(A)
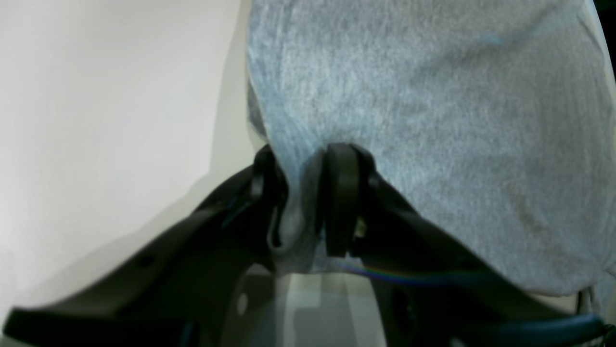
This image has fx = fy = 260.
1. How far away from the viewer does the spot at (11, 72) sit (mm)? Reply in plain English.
About 88 millimetres.
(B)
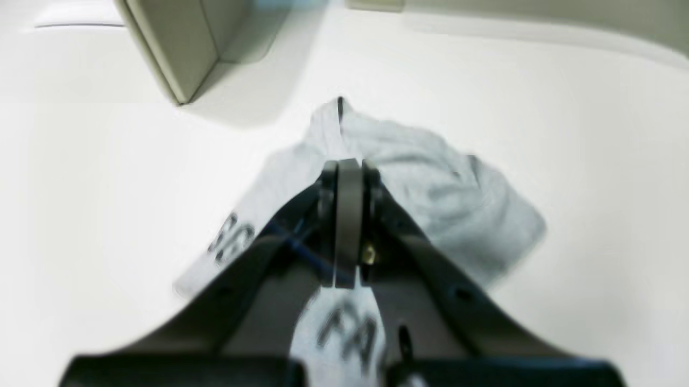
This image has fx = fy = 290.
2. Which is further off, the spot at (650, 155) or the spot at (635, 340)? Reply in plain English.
That's the spot at (650, 155).
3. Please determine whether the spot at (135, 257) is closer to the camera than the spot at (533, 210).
Yes
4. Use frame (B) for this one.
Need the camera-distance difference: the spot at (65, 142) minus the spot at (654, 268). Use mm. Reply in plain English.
The spot at (65, 142) is 46 millimetres farther back.
